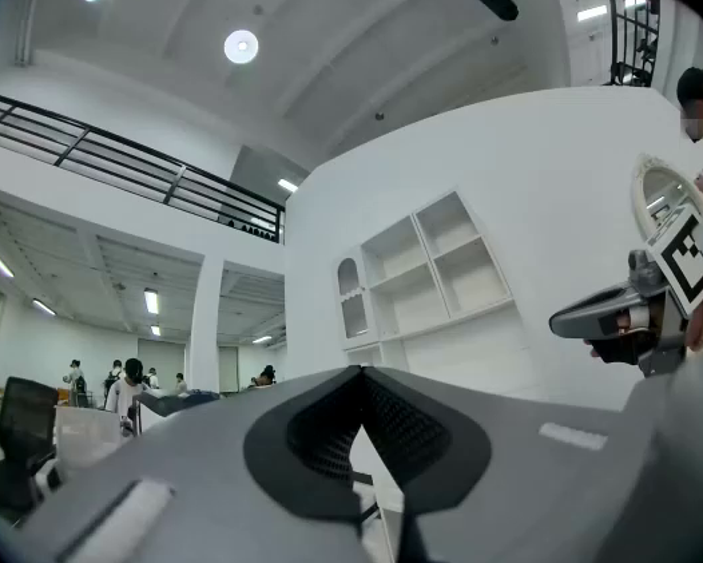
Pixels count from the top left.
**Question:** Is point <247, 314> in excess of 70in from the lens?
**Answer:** Yes

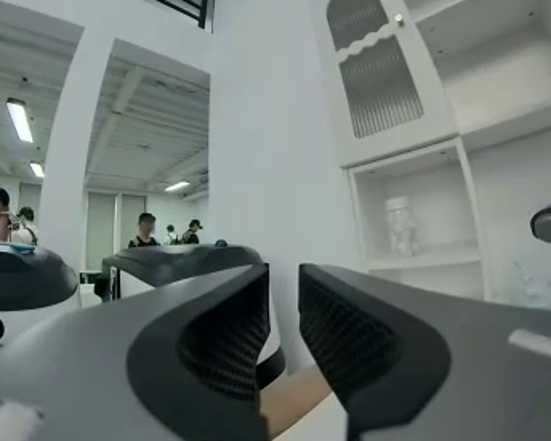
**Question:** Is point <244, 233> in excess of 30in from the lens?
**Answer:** Yes

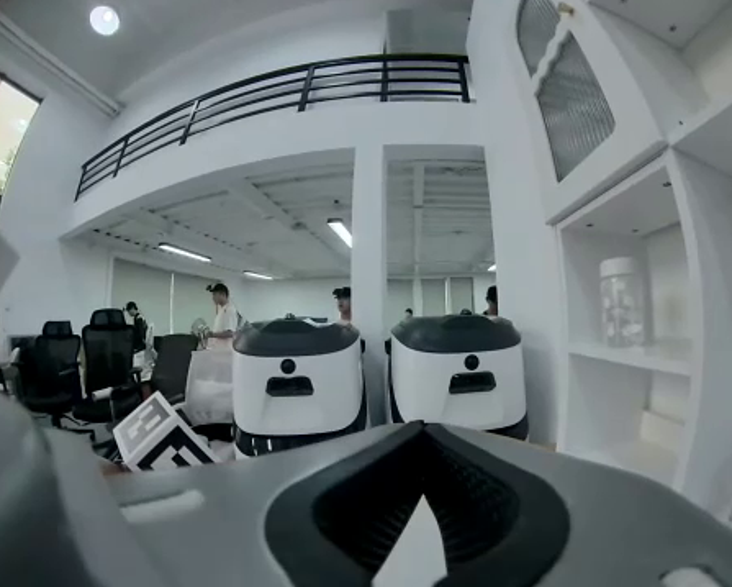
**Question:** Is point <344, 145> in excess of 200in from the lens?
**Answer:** No

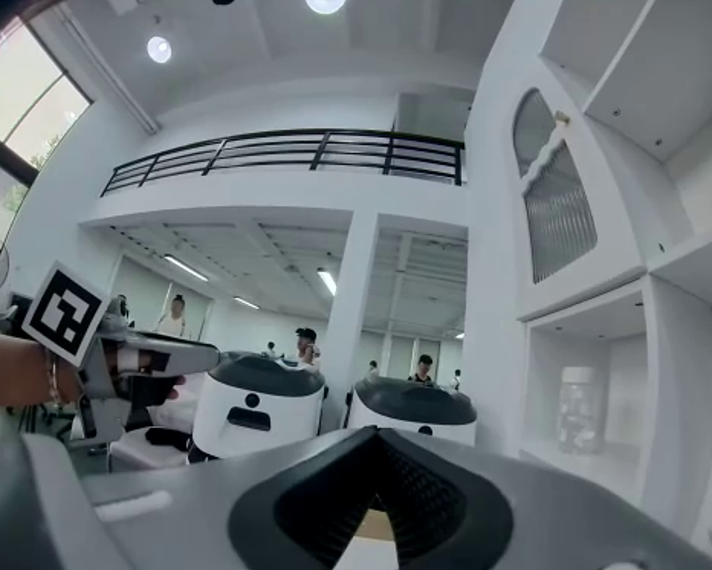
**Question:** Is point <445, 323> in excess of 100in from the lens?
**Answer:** Yes

